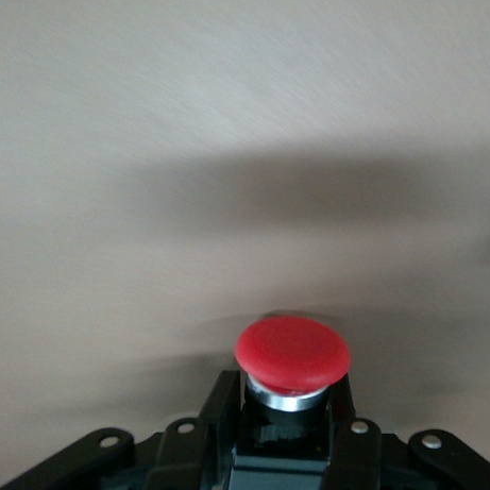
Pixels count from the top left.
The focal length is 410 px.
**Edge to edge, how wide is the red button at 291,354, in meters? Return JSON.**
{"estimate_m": 0.039}

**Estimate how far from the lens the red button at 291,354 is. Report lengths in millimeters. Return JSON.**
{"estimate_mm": 138}

